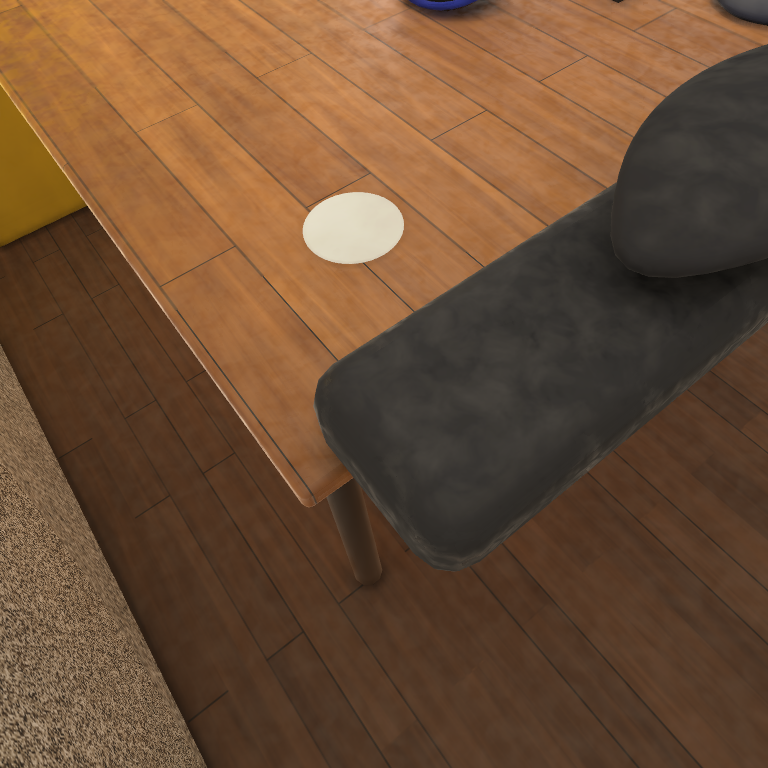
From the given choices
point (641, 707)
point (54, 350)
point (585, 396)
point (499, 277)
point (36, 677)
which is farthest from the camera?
point (54, 350)

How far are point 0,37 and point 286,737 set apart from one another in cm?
173.2

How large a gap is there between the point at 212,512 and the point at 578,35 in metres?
1.409

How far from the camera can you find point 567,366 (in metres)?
0.630

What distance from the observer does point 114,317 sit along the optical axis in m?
1.889

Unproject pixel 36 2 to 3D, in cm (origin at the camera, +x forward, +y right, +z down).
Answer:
(147.0, -87.7, -96.2)

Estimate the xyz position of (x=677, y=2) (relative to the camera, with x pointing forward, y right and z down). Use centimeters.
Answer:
(129.7, 65.3, -84.9)

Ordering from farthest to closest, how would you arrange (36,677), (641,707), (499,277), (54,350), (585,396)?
1. (54,350)
2. (641,707)
3. (36,677)
4. (499,277)
5. (585,396)

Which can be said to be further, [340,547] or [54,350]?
[54,350]

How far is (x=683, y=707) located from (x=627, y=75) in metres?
1.306

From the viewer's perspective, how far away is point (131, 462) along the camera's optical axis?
1.607m

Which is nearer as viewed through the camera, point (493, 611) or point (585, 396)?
point (585, 396)

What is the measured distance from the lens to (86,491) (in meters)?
1.568

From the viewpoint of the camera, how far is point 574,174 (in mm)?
1016

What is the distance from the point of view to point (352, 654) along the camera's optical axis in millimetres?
1317

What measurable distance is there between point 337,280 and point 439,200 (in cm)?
24.2

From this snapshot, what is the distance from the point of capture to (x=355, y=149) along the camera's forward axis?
3.565 feet

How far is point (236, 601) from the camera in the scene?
1.393 meters

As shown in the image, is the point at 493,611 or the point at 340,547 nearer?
the point at 493,611

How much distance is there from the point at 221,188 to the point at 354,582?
92.8 centimetres

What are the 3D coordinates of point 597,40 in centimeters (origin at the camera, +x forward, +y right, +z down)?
(123.5, 45.2, -72.8)

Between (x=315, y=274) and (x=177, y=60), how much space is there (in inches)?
29.02

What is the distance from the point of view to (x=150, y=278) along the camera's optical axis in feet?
3.088
